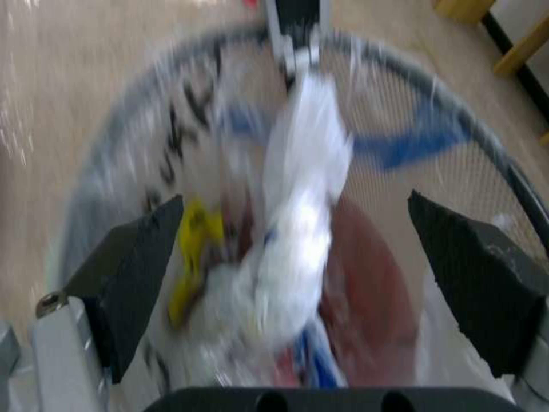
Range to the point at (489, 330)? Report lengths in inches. approximately 3.2 in
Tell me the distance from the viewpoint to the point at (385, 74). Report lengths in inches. approximately 8.2 in
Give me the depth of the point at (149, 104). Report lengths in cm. approximately 15.4 cm
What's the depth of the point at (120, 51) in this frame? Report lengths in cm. approximately 57.6 cm
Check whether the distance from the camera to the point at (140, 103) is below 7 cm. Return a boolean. false
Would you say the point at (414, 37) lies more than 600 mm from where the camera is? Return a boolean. true
